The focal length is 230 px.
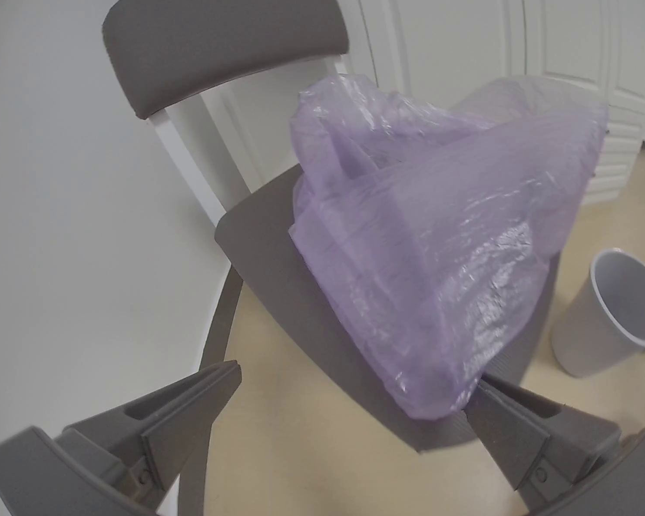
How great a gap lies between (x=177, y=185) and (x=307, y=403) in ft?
2.359

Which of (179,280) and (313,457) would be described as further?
(179,280)

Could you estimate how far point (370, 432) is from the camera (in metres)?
0.412

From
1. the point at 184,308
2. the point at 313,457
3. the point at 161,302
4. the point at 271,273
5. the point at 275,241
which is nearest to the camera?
the point at 271,273

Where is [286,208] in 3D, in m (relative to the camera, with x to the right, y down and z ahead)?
(-0.046, -0.061, 0.275)

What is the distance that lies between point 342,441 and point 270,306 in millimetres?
446

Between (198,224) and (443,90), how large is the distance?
2.607ft

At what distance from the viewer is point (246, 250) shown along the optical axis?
241 millimetres

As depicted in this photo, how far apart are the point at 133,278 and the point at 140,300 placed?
2.07 inches

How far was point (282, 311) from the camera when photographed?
17.0 cm

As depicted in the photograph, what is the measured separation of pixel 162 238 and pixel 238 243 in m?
0.438

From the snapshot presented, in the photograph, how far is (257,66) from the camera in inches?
10.23

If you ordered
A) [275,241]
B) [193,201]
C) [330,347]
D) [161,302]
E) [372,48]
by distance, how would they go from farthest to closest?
[193,201] > [161,302] > [372,48] > [275,241] > [330,347]

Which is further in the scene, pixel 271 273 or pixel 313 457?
pixel 313 457

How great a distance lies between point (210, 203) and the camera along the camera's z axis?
316mm

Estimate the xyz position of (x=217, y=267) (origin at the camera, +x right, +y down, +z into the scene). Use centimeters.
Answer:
(-36.4, 3.4, 75.0)

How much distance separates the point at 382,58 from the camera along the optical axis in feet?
1.223

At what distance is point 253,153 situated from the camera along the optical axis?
53.7 centimetres

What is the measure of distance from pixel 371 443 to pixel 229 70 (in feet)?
2.331

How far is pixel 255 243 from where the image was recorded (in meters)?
0.246

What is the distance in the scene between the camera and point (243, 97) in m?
0.437

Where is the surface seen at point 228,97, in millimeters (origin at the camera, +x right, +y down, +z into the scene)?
(-225, -370, 437)

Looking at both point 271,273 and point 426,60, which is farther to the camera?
point 426,60
